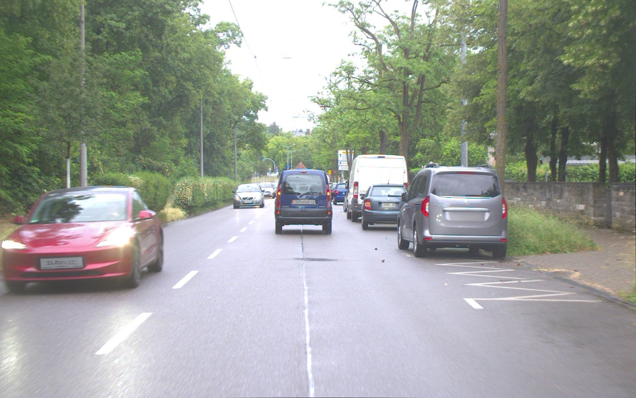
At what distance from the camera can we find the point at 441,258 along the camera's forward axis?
22.2 m

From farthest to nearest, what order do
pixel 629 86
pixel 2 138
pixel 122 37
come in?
pixel 122 37, pixel 2 138, pixel 629 86

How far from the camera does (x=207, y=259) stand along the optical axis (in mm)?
21272

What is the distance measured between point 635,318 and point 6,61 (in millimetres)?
35905

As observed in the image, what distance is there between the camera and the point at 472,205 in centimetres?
2185

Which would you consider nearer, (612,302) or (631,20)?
(612,302)

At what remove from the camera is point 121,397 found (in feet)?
25.9

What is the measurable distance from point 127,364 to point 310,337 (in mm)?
2274

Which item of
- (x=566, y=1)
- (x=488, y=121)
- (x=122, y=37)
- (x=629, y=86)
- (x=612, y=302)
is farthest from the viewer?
(x=122, y=37)

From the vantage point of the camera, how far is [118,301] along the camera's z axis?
14072 millimetres

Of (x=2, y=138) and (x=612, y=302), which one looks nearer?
(x=612, y=302)

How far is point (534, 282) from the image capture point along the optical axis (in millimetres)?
17320

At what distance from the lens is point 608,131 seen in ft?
127

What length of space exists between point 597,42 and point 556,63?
9.28 ft

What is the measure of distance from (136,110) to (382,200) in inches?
1259

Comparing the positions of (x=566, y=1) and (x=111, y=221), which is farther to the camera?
(x=566, y=1)

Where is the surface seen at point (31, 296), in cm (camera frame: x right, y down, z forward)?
(-385, 136, 1537)

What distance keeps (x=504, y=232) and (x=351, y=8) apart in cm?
3645

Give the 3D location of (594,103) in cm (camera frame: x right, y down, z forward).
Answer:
(807, -262, 3284)

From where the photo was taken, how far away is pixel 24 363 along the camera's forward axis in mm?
9349

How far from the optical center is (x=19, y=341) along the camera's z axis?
10.7 m

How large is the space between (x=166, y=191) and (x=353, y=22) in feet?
71.8

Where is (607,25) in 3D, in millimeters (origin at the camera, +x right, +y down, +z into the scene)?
(6779, -3914, 26422)
